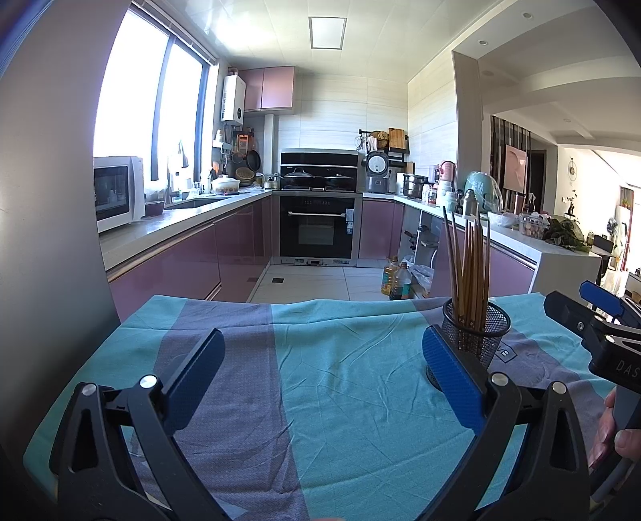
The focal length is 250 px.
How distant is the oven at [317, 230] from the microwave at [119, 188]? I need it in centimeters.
203
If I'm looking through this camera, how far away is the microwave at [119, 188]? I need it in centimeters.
59
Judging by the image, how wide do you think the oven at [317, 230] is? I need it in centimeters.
86
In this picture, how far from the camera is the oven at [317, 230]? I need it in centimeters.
252
